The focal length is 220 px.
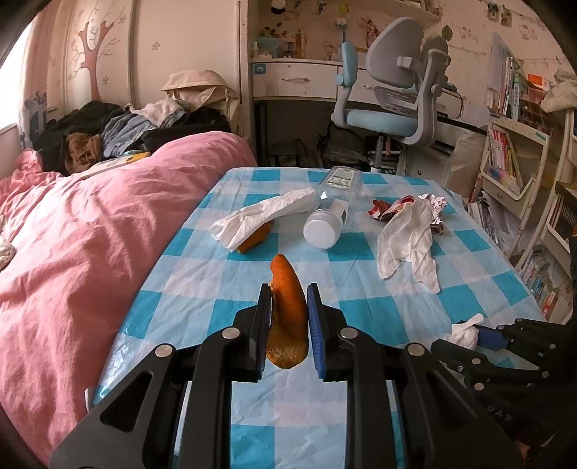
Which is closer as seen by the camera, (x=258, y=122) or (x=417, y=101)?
(x=417, y=101)

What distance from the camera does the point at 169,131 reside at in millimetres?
620

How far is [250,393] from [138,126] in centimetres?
89.9

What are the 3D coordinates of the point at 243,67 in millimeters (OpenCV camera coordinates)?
(-197, -756, 781)

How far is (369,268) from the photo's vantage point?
0.23 meters

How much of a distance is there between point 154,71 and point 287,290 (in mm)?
1261

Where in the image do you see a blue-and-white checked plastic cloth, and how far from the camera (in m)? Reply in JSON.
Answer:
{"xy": [360, 296], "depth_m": 0.199}

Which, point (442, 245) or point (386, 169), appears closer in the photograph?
point (442, 245)

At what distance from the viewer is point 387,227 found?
244mm

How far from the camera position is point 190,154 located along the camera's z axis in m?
0.45

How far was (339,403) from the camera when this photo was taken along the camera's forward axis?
11.5cm

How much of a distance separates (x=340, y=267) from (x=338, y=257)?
1.6 centimetres

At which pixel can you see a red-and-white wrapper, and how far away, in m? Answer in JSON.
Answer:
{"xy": [389, 209], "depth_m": 0.313}

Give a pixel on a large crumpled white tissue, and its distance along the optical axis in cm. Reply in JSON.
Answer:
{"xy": [407, 238], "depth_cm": 24.2}

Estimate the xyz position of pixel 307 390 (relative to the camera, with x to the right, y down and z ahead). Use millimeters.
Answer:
(14, 106, 125)

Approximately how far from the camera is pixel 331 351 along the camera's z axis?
0.07 m

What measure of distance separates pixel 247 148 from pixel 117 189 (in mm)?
422

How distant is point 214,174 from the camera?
1.432 feet

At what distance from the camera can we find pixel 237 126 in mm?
916

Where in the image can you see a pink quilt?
[90, 231]

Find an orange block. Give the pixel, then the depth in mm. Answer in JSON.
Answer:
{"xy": [255, 239], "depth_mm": 253}

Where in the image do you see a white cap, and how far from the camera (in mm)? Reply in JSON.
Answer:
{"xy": [322, 231], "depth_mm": 233}

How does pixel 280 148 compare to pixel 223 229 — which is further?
pixel 280 148
